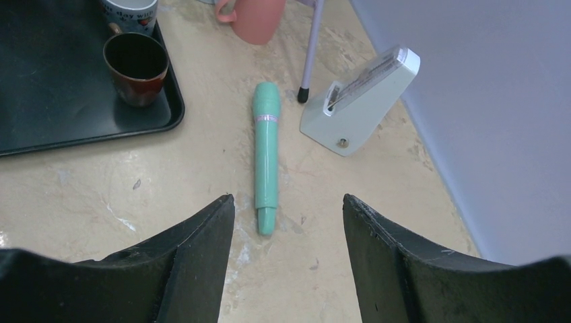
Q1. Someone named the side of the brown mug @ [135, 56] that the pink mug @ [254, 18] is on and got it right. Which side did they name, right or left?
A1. Right.

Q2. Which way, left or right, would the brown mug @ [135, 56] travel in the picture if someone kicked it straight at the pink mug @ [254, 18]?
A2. Right.

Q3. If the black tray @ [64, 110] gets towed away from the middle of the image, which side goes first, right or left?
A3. Left.

